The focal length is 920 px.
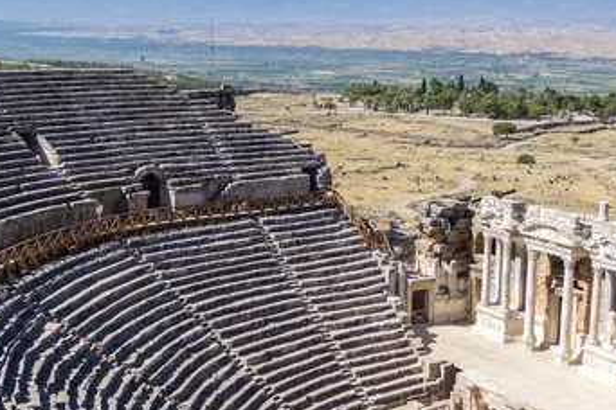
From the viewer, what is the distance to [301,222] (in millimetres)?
36259

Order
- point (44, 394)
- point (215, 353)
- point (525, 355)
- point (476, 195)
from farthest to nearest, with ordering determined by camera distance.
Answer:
point (476, 195), point (525, 355), point (215, 353), point (44, 394)

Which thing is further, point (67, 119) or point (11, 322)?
point (67, 119)

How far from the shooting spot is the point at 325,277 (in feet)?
111

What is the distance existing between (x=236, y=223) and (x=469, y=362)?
9937 millimetres

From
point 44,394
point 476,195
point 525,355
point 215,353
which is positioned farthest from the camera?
point 476,195

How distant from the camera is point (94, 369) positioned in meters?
24.5

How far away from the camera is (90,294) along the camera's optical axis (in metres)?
27.9

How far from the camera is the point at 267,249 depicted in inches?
1345

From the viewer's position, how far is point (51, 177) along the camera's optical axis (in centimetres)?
3282

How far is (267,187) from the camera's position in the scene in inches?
1461

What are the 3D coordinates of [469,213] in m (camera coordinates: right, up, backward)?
(6.80, -0.34, -38.96)

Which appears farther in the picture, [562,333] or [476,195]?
[476,195]

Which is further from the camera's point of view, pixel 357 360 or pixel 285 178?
pixel 285 178

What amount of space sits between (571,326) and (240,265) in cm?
1199

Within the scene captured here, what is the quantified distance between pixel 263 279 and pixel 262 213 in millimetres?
4143

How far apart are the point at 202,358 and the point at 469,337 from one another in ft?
40.0

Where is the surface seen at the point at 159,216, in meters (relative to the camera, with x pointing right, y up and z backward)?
(-5.41, -0.42, -33.72)

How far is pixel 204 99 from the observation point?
136 feet

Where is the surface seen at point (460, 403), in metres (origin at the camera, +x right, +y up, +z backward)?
(4.99, -6.52, -30.47)

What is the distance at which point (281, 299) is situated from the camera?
32124 mm

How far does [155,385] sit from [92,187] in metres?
10.1

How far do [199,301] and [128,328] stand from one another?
3.51m
